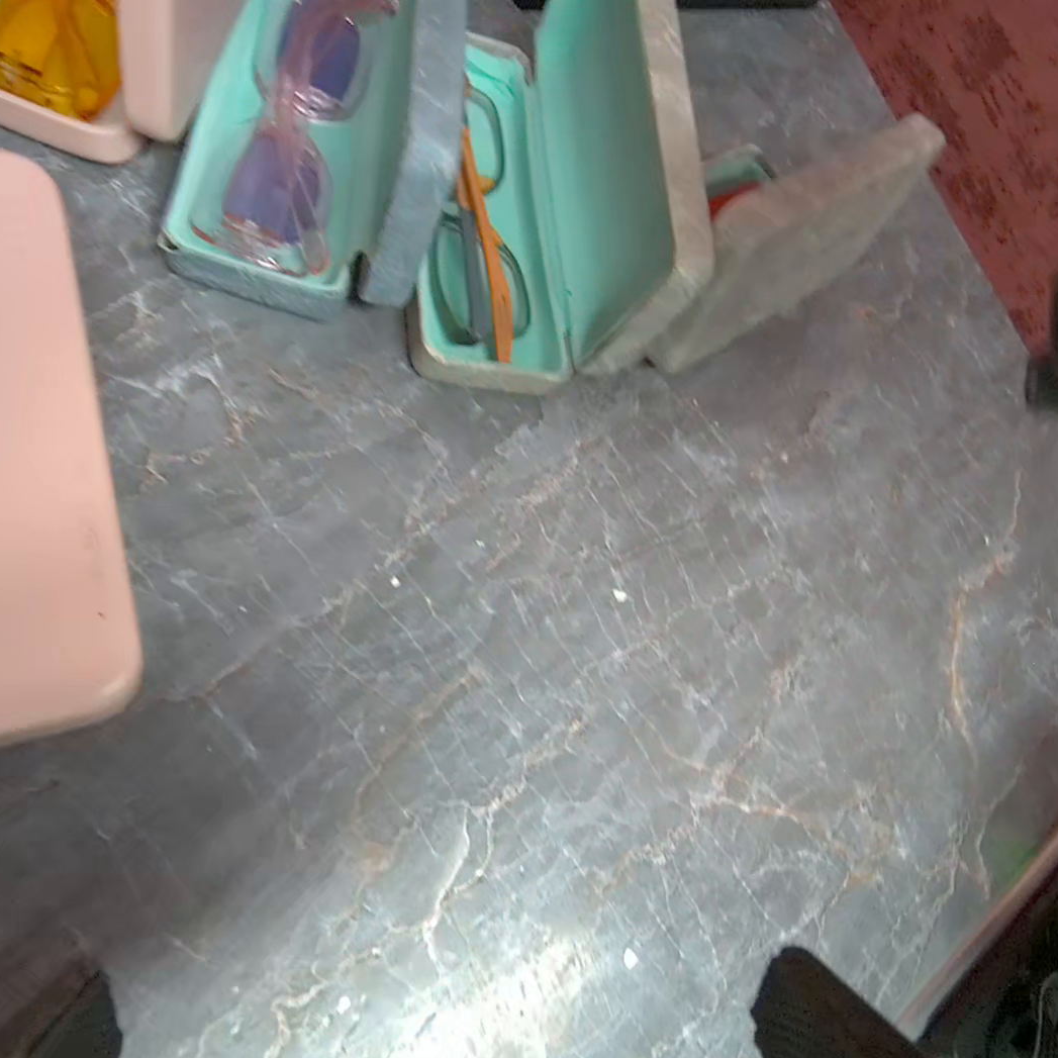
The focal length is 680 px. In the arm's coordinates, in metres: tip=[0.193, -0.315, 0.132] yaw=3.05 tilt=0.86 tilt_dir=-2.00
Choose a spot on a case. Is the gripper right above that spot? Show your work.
Case: at (530, 241)
Where the gripper would land: (292, 912)
Offset right in the image ≈ 0.083 m
Offset up in the image ≈ 0.255 m
Image right, in the arm's axes = (cos(yaw), sin(yaw)) = (cos(3.05), sin(3.05)) = (-0.996, 0.091)
Image up, in the arm's axes = (-sin(yaw), cos(yaw)) = (-0.091, -0.996)
Move = offset right × image right + offset up × image up = 0.083 × (-0.996, 0.091) + 0.255 × (-0.091, -0.996) = (-0.106, -0.246) m
Target = tip + move = (0.193, -0.315) + (-0.106, -0.246) = (0.087, -0.561) m
Length of the move = √((-0.106)² + (-0.246)²) = 0.268 m
Lined up (within 0.02 m)? 0.268 ≥ 0.02, so no
